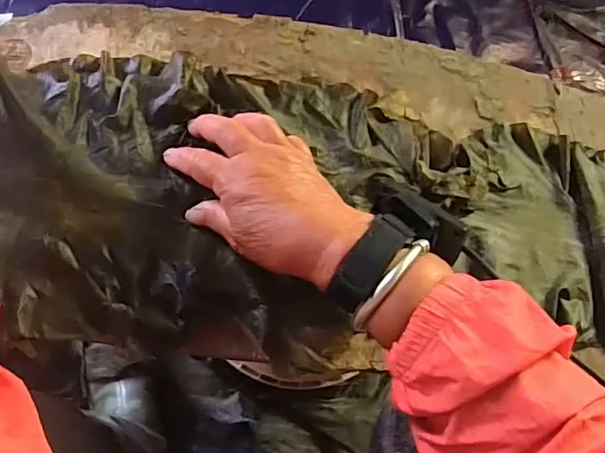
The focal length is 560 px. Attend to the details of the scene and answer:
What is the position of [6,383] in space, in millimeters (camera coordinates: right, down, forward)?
(-162, 89, 269)

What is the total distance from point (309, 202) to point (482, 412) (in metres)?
0.165

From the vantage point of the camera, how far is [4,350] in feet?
2.099

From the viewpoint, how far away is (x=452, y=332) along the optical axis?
0.974 ft

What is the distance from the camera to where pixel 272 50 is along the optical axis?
18.42 inches

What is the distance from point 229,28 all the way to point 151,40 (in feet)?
0.230

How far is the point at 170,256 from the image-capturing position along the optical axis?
15.55 inches

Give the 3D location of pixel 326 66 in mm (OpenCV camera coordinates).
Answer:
(25, -140, 476)

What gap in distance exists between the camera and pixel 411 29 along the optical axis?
3.309ft

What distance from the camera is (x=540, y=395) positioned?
10.82 inches

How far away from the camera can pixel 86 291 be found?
371 millimetres

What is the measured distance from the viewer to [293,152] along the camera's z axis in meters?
0.386

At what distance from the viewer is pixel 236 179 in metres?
0.365

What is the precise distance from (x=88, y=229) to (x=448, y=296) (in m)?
0.256

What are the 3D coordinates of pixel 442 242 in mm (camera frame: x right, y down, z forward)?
(94, 9, 359)
